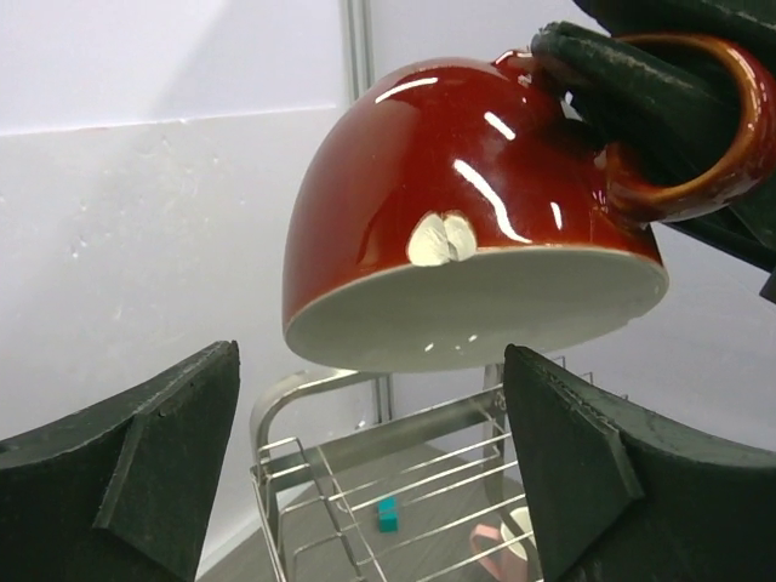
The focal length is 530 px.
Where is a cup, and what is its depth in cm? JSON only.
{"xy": [484, 532], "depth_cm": 62.0}
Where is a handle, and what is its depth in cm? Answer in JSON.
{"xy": [649, 203], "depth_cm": 11.0}
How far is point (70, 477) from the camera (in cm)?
6.8
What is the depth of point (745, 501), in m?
0.052
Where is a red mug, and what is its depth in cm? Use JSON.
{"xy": [474, 247], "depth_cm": 10.8}
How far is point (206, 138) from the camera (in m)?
0.631
